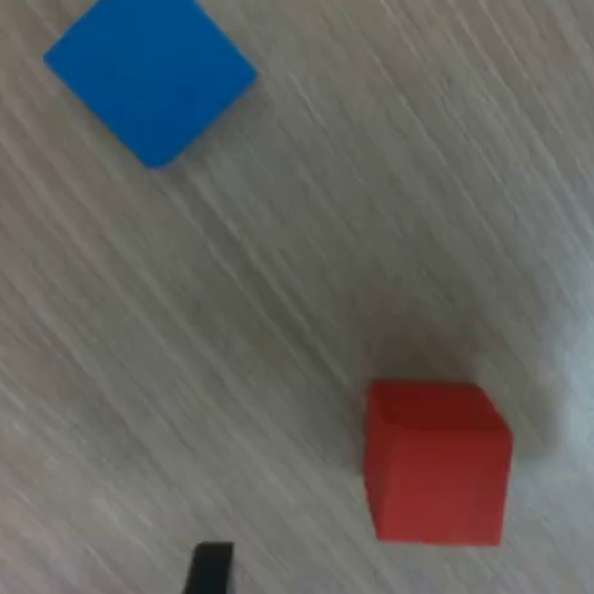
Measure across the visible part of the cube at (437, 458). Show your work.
Physical span ~ 3.4 cm
Opposite edges: (432, 544), (442, 384)
Apparent span = sqrt((442 - 432)**2 + (544 - 384)**2) = 160 px
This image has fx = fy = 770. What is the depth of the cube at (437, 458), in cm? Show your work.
Distance = focal length * physical span / apparent span = 770 * 3.4 / 160 = 16.4 cm
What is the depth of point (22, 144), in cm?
15.7
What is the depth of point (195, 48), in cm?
13.0
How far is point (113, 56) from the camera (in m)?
0.13
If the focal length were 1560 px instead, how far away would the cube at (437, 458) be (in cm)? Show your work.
Distance = focal length * physical span / apparent span = 1560 * 3.4 / 160 = 33.1 cm
